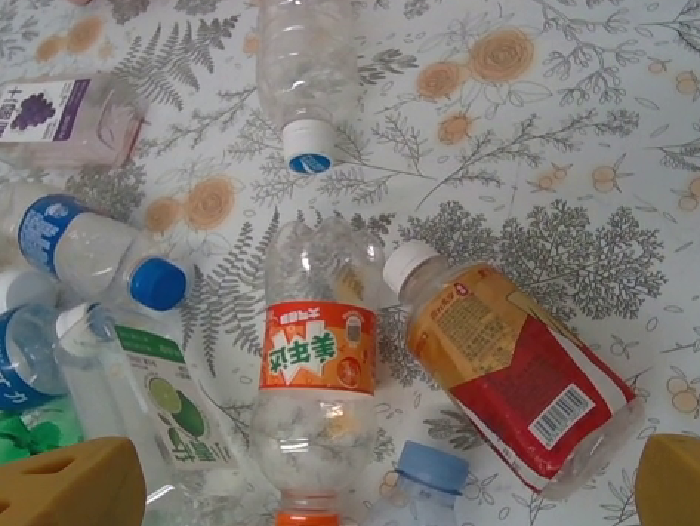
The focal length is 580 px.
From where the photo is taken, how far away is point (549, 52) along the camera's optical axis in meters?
0.339

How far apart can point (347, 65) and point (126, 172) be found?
7.87 inches

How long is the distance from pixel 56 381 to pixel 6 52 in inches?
14.74

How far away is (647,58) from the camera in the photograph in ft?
1.028

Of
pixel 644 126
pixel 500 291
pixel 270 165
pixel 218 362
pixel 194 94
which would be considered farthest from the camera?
pixel 194 94

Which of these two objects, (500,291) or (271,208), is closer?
(500,291)

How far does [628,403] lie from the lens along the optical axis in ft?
0.710

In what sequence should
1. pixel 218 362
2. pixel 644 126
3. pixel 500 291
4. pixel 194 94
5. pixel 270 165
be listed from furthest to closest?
pixel 194 94 → pixel 270 165 → pixel 218 362 → pixel 644 126 → pixel 500 291

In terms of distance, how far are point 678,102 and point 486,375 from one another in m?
0.188

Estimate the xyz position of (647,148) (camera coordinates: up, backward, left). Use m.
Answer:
(0.060, -0.298, -0.158)

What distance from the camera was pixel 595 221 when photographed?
0.974ft

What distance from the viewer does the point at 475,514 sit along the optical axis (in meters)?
0.276

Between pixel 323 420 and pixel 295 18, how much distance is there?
23.1cm

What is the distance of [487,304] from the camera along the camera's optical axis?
0.821 ft

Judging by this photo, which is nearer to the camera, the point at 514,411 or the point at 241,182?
the point at 514,411

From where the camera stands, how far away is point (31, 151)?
451 millimetres

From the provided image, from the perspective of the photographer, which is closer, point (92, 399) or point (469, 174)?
point (92, 399)

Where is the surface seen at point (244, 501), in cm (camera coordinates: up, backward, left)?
(-13.1, -32.7, 5.8)

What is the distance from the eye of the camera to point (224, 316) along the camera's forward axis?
14.66 inches

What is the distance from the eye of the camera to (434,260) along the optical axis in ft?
0.949

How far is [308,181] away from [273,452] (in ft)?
0.581

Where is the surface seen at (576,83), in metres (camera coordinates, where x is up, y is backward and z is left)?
(0.103, -0.326, -0.130)

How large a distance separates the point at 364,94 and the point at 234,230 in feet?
0.410
